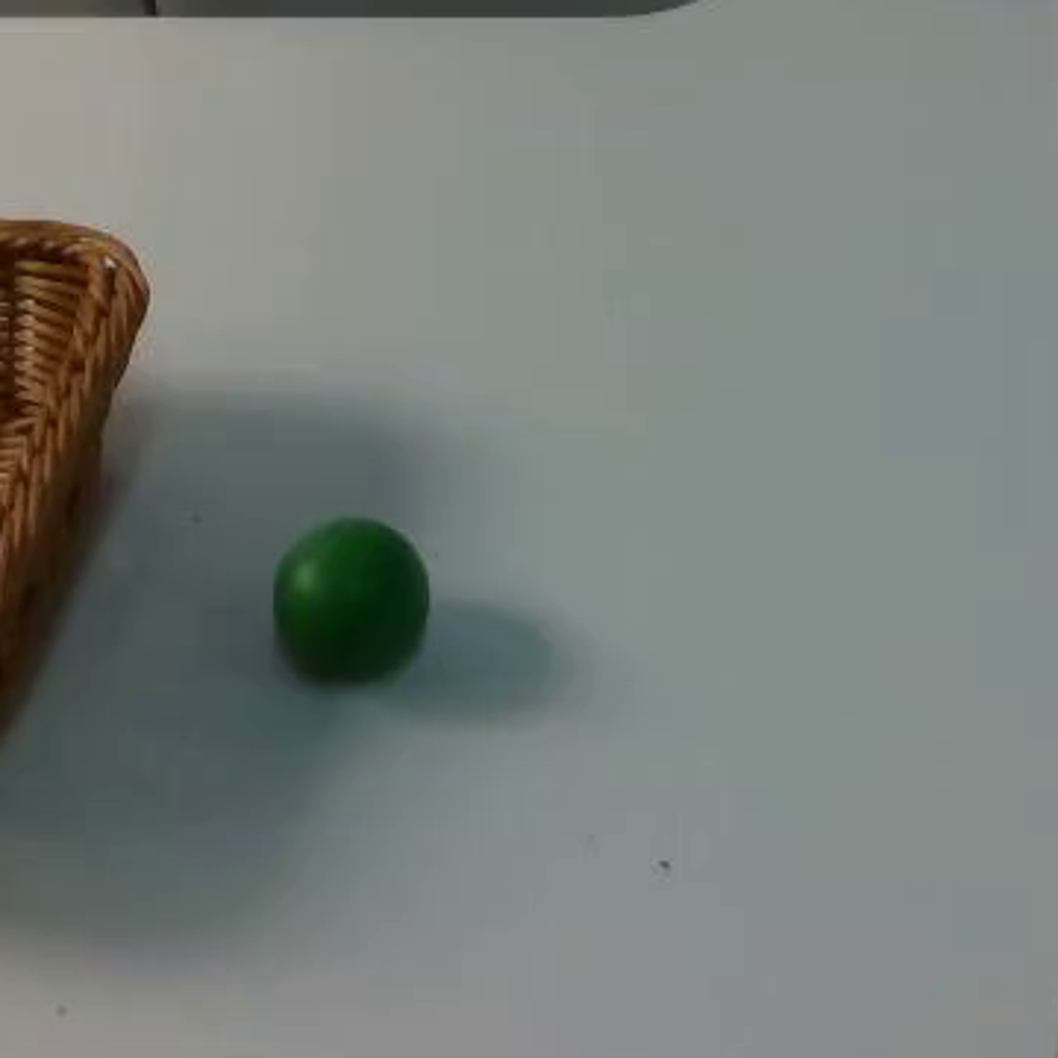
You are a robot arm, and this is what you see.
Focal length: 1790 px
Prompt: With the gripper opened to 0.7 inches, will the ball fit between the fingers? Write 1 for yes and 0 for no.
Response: 0

